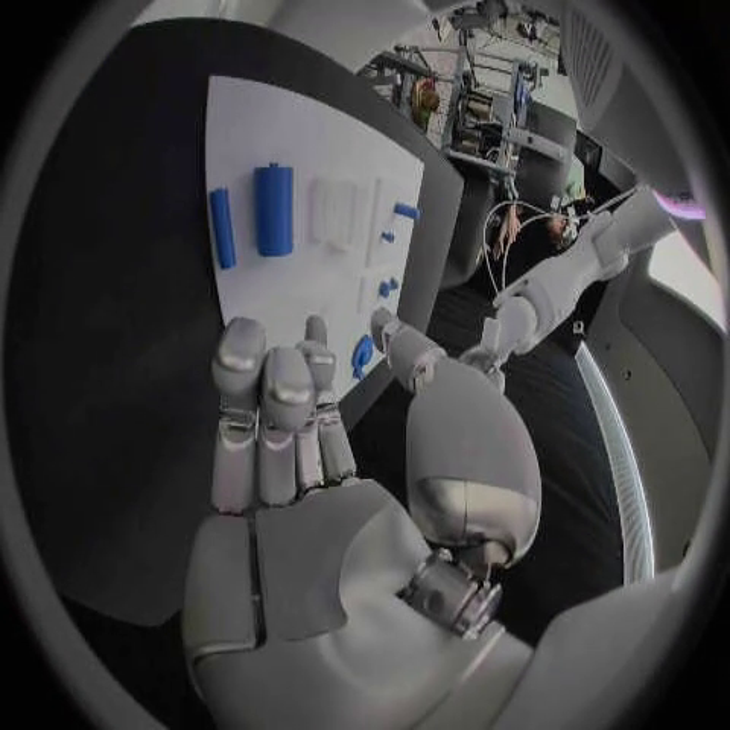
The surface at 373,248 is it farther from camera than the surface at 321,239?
Yes.
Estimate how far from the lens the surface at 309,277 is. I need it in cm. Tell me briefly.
Depth: 22.3 cm.
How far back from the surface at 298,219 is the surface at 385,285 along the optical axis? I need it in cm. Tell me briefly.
Approximately 17.7 cm.
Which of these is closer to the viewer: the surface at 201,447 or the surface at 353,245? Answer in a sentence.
The surface at 201,447 is nearer the lens.
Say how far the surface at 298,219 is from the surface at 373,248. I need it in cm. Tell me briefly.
About 14.1 cm, straight-line.
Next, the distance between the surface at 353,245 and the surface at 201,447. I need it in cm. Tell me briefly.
Approximately 27.9 cm.
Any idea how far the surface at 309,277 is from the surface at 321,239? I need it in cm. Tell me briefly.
Just about 3.8 cm.
